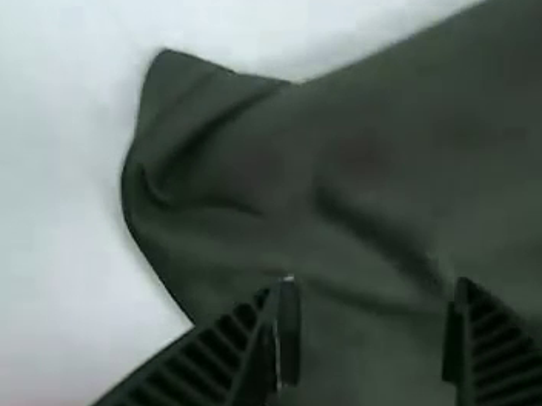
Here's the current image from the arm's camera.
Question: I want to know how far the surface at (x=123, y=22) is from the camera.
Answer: I'd say 18.4 cm.

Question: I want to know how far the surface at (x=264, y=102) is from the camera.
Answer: I'd say 18.3 cm.

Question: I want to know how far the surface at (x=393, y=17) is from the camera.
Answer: I'd say 17.4 cm.

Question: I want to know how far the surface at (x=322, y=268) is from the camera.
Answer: I'd say 19.7 cm.

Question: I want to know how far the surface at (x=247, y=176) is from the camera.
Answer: I'd say 19.0 cm.

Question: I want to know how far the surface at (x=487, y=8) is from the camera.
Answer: I'd say 17.0 cm.

